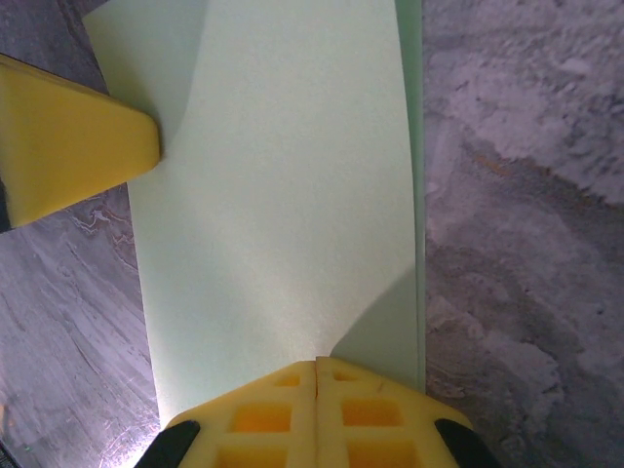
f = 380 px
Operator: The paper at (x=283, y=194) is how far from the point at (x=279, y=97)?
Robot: 2.2 cm
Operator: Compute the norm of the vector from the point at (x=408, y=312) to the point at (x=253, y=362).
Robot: 5.3 cm
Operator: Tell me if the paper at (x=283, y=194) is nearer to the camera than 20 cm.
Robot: yes
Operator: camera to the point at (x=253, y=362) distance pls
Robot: 10.9 cm
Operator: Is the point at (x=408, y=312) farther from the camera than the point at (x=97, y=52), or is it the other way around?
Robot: the point at (x=97, y=52)
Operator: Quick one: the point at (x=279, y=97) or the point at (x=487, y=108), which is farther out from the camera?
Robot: the point at (x=279, y=97)
